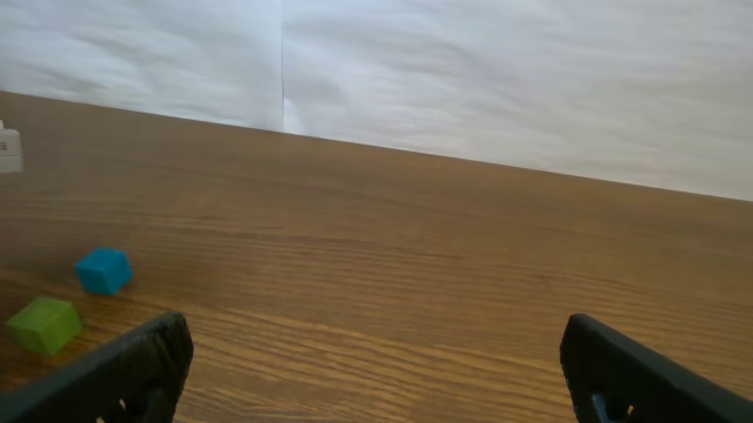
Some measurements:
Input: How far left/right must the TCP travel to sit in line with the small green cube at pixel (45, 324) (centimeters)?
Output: left 22.4 centimeters
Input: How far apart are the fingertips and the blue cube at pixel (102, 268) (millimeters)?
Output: about 307 millimeters
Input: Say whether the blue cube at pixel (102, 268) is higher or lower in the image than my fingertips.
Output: higher
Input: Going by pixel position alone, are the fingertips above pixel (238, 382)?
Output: yes
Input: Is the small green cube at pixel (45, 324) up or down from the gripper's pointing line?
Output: down
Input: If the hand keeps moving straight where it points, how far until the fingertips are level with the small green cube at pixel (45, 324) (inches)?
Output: about 4.5 inches
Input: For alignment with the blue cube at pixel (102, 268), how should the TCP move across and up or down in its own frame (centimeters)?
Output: left 22.5 centimeters, down 11.2 centimeters
